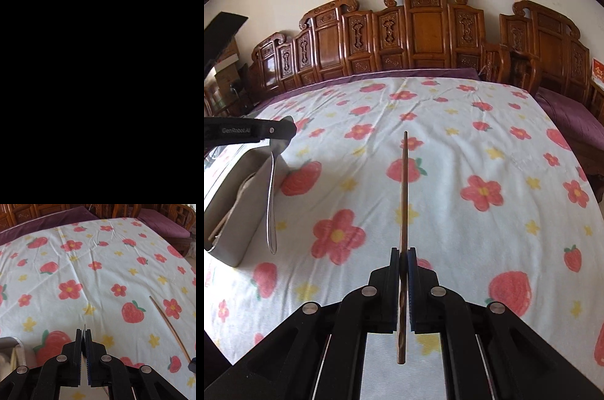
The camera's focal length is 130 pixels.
The point at (152, 245) sits 400 mm from the camera.
The point at (78, 286) has a depth from the camera of 285 mm.
Measured point to point, the point at (152, 245) and the chopstick at pixel (176, 336) are 322 mm apart.
